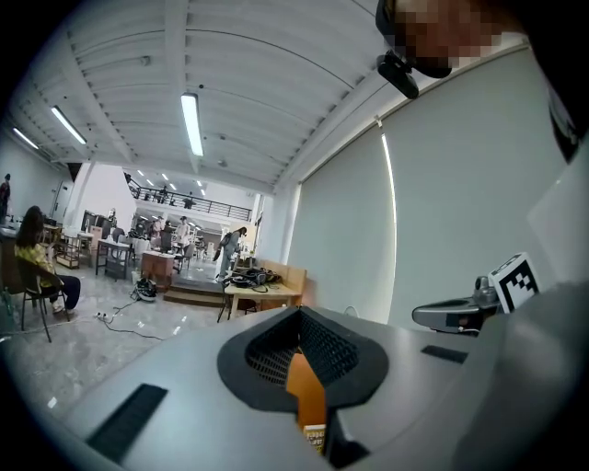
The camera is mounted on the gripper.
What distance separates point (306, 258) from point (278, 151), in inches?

72.4

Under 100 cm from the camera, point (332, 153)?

no

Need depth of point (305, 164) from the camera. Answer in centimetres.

207.2

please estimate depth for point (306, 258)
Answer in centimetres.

188.8

